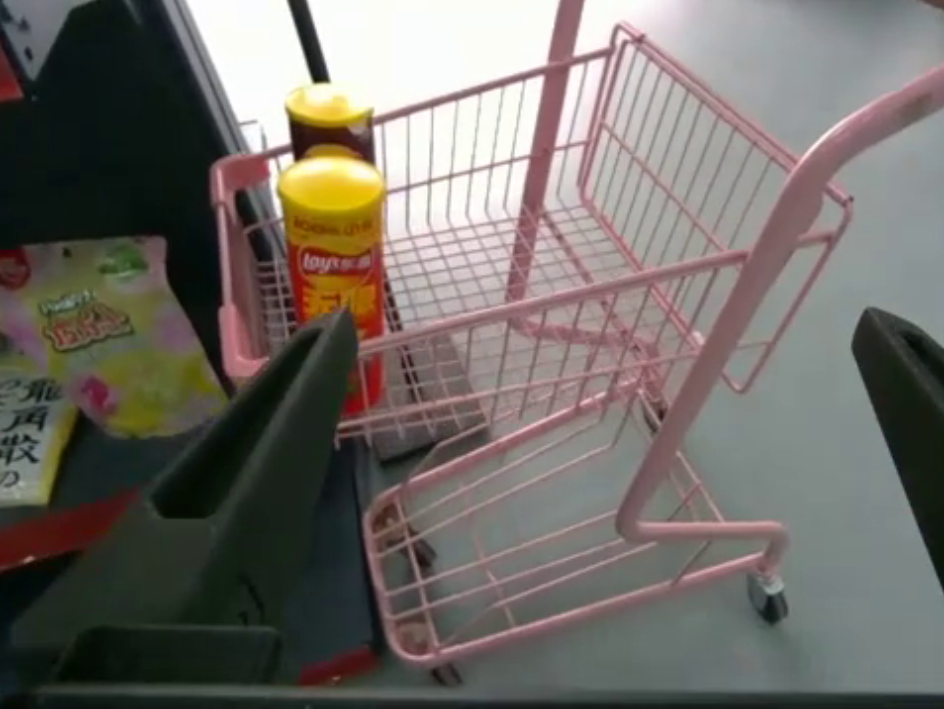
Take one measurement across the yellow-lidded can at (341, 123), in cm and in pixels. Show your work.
Physical size ≈ 6.1 cm
Edges: (289, 123), (371, 123)
Size in the image = 371 − 289 = 82 px
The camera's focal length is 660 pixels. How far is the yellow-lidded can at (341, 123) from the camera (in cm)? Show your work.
Depth = focal length × physical size / size in the image = 660 × 6.1 / 82 = 49.1 cm
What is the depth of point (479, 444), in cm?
123.6
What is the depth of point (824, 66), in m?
2.428
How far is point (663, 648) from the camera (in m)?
1.008
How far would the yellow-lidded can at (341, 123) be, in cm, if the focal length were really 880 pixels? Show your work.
Depth = focal length × physical size / size in the image = 880 × 6.1 / 82 = 65.5 cm
